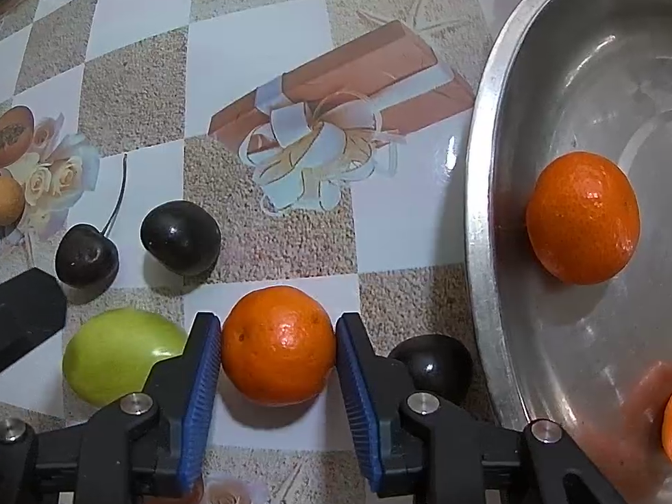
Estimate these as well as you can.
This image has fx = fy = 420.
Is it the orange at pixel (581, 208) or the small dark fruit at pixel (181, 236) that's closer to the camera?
The orange is nearer the lens.
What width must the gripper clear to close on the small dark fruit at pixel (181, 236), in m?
Maybe 0.028 meters.
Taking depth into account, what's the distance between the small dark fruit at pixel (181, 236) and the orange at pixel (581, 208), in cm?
They're about 12.4 centimeters apart.
